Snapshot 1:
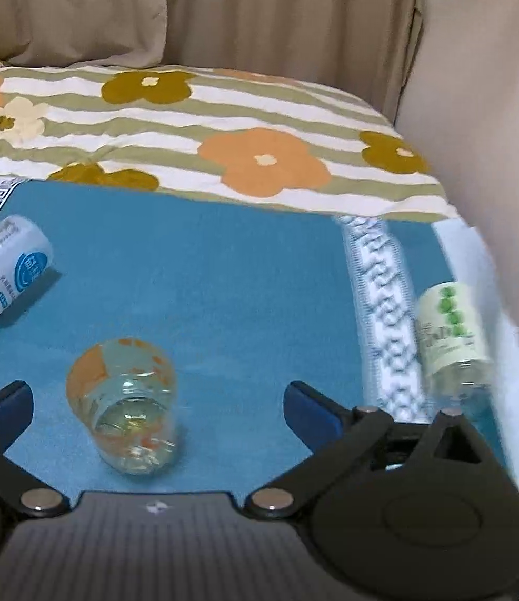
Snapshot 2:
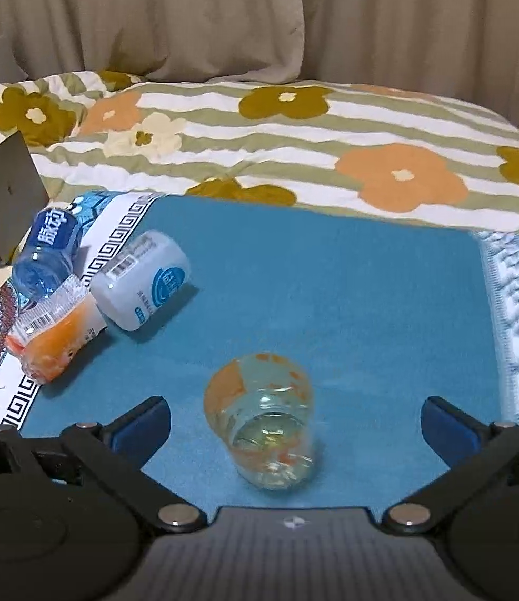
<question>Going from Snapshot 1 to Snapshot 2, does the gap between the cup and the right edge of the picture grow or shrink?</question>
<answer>shrink</answer>
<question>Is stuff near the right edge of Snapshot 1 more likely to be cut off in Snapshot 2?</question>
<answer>yes</answer>
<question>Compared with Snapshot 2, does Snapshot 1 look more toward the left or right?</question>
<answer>right</answer>
